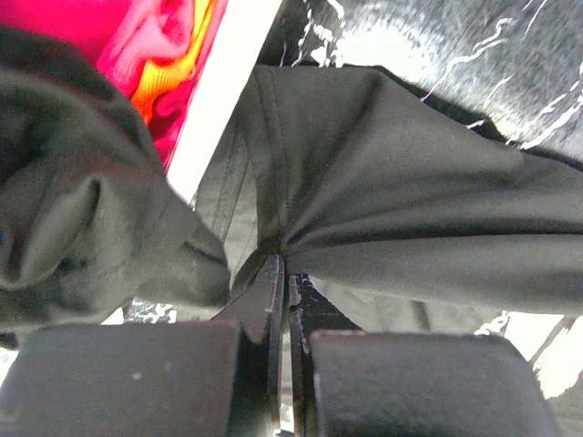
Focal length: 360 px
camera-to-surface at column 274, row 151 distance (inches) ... 7.3
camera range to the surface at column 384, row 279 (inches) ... 8.1
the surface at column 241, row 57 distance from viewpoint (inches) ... 3.5
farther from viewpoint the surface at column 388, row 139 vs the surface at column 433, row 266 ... surface at column 433, row 266
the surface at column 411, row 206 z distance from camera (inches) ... 7.5
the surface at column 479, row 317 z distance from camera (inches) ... 10.6
